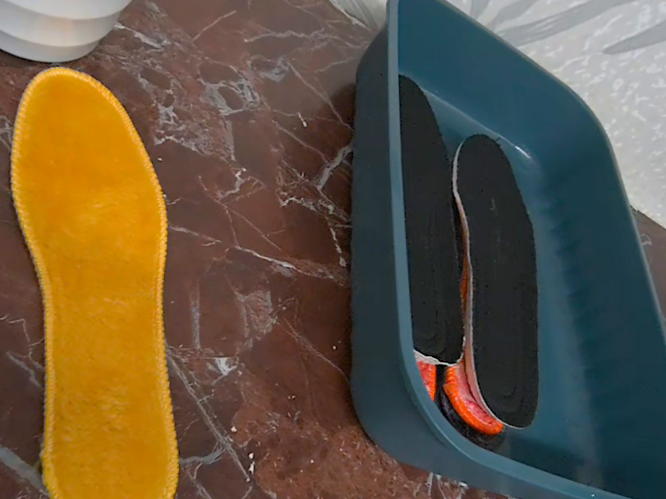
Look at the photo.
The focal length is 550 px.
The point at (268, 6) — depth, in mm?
462
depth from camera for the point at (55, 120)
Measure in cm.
29.0
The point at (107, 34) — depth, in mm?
348
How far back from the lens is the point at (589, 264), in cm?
48.9
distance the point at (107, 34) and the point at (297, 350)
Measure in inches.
8.8
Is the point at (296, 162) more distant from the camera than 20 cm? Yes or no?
yes
